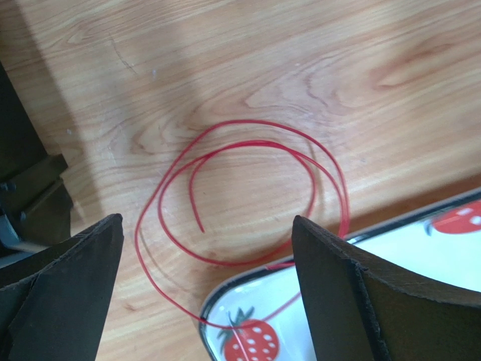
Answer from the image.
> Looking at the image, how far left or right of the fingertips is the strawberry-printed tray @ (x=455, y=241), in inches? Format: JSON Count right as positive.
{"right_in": 7.2}
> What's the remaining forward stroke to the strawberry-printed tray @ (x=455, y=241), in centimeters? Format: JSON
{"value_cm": 4.1}
